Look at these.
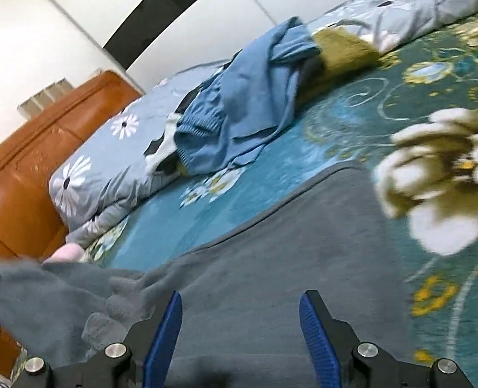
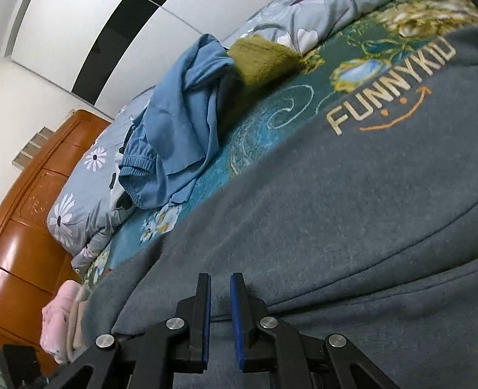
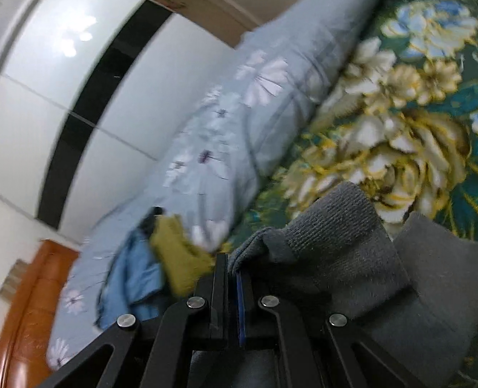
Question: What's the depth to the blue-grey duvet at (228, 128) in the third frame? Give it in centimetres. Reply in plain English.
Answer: Judging by eye, the blue-grey duvet at (228, 128) in the third frame is 41.1 centimetres from the camera.

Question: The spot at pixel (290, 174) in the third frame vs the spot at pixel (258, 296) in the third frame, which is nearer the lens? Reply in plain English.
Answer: Of the spot at pixel (290, 174) in the third frame and the spot at pixel (258, 296) in the third frame, the camera is closer to the spot at pixel (258, 296) in the third frame.

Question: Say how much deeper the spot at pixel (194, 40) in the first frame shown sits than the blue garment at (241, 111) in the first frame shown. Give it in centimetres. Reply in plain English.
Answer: Behind the blue garment at (241, 111) in the first frame shown, at a greater camera distance, sits the spot at pixel (194, 40) in the first frame shown, by 125.5 centimetres.

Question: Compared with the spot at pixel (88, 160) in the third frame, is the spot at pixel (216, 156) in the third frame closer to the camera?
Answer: yes

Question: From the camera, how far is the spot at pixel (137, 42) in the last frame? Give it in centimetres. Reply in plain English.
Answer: The depth of the spot at pixel (137, 42) in the last frame is 119.4 centimetres.

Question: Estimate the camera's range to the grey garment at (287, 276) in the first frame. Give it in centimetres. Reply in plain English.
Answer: The grey garment at (287, 276) in the first frame appears at a camera distance of 18.5 centimetres.

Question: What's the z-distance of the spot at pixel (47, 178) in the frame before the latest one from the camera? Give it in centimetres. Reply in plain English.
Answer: The spot at pixel (47, 178) in the frame before the latest one appears at a camera distance of 95.1 centimetres.

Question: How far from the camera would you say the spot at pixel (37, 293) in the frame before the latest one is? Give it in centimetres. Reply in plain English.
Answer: Measured from the camera, the spot at pixel (37, 293) in the frame before the latest one is 63.4 centimetres away.

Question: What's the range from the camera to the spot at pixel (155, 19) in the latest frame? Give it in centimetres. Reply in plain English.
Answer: Along the camera's viewing axis, the spot at pixel (155, 19) in the latest frame is 115.0 centimetres out.

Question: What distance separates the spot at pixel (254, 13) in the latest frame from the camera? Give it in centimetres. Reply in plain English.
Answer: The camera is separated from the spot at pixel (254, 13) in the latest frame by 229.5 centimetres.

